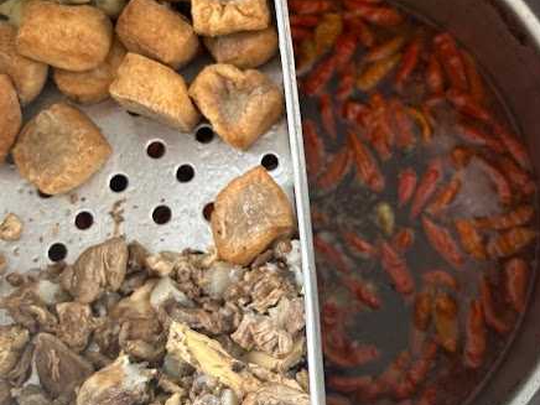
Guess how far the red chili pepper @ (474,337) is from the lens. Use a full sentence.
The distance from the camera to the red chili pepper @ (474,337) is 575 mm.
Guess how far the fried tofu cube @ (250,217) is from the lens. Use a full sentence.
The distance from the camera to the fried tofu cube @ (250,217) is 490 mm.
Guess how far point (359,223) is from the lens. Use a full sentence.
The distance from the camera to point (359,223) is 588 mm.
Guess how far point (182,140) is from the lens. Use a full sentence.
The distance from the camera to point (182,140) is 535 mm.
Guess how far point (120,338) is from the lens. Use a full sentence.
The distance from the camera to point (120,338) is 478 mm.
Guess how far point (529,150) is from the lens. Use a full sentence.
The distance from the camera to point (529,150) is 602 mm.
